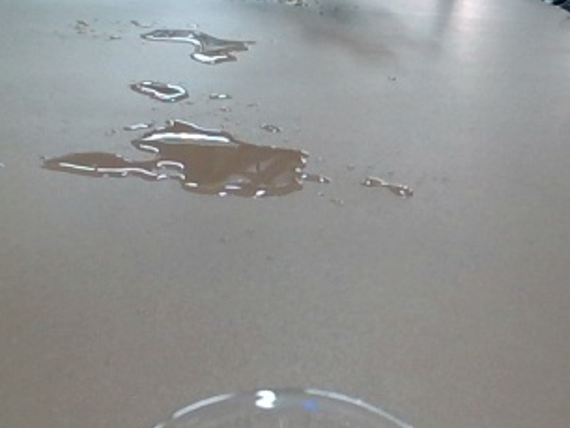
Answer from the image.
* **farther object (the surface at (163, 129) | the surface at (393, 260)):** The surface at (163, 129)
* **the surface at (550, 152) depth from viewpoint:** 0.456 meters
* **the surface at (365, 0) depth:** 1.088 meters
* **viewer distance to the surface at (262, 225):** 0.332 meters
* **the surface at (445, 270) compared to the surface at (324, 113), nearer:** The surface at (445, 270)
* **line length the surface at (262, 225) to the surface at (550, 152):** 0.222 meters
